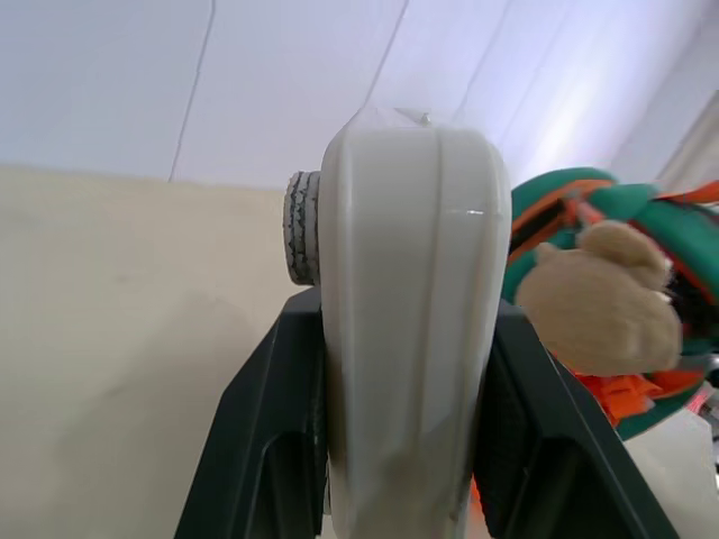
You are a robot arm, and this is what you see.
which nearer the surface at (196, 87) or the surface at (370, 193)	The surface at (370, 193)
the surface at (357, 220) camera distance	62 mm
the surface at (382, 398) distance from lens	67 mm
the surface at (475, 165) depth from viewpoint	64 mm
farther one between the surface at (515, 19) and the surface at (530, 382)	The surface at (515, 19)
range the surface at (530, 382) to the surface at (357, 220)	33 mm
